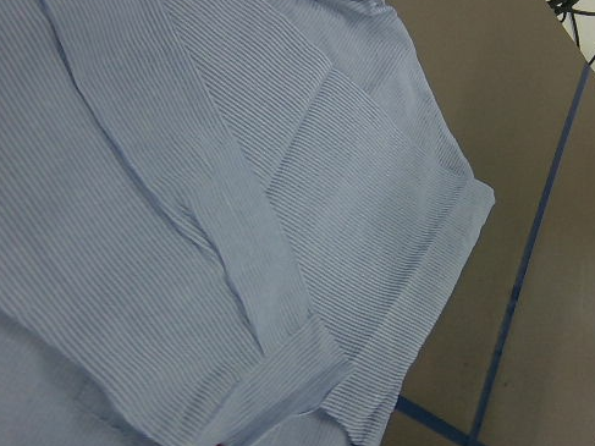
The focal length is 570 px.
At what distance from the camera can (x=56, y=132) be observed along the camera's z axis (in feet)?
0.867

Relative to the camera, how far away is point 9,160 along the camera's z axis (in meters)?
0.251

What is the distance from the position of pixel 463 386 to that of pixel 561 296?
158mm

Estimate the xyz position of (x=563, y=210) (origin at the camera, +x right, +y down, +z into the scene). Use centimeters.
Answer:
(25.5, -1.2, 53.5)

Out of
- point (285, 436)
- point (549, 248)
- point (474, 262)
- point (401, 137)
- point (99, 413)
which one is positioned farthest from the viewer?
point (549, 248)

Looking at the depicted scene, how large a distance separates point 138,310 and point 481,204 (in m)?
0.275

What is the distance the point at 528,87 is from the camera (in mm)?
505

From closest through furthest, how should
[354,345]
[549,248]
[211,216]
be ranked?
[211,216] < [354,345] < [549,248]

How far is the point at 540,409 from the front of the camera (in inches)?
19.62

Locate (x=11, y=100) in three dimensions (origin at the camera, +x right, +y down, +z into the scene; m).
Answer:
(-0.126, -0.054, 0.253)

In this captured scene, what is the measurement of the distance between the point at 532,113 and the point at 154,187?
1.213ft

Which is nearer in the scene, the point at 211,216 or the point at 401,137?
the point at 211,216

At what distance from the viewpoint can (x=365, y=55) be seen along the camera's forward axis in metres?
0.388

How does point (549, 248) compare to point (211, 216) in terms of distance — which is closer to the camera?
point (211, 216)

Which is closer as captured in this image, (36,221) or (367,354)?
(36,221)

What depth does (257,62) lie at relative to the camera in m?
0.332

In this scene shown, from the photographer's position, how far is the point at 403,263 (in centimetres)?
39.5

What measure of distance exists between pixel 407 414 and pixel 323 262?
13.5 cm

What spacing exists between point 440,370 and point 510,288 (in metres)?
0.106

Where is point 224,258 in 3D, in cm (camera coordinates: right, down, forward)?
(-4.0, 1.9, 31.0)

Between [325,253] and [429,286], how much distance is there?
93mm

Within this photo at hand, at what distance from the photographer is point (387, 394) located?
378 millimetres

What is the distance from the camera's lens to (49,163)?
10.30 inches
